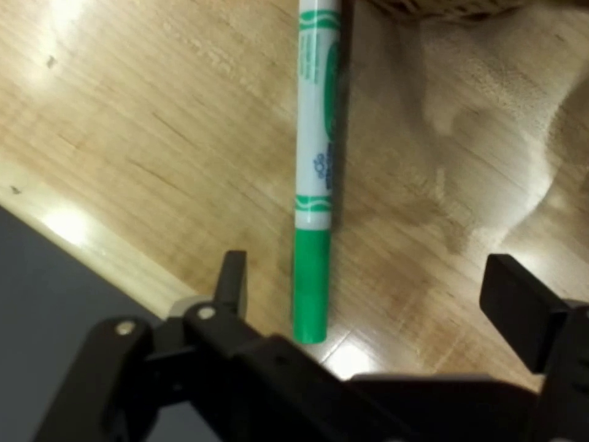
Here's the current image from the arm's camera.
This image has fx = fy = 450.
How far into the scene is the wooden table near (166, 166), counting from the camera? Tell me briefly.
From the viewpoint of this photo, the wooden table near (166, 166) is 18.8 cm away.
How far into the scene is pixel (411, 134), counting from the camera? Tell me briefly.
From the viewpoint of this photo, pixel (411, 134) is 18.2 cm away.
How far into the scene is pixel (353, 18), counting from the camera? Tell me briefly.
From the viewpoint of this photo, pixel (353, 18) is 17.6 cm away.
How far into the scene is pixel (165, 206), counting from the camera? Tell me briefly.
From the viewpoint of this photo, pixel (165, 206) is 19.1 cm away.
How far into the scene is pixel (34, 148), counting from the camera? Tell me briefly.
From the viewpoint of this photo, pixel (34, 148) is 18.9 cm away.
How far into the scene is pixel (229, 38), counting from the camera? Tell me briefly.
From the viewpoint of this photo, pixel (229, 38) is 17.8 cm away.
